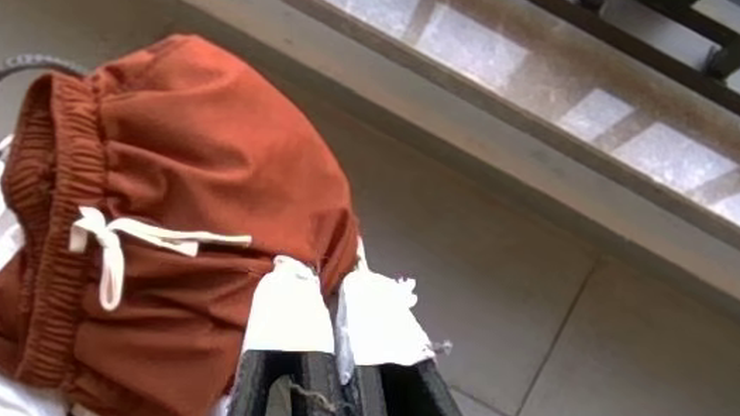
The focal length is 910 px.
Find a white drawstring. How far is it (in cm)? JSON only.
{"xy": [182, 241], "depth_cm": 66.3}
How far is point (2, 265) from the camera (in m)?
0.728
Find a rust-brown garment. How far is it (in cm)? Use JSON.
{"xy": [169, 143], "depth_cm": 66.7}
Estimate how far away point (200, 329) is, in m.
0.687
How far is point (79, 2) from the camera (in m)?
1.176
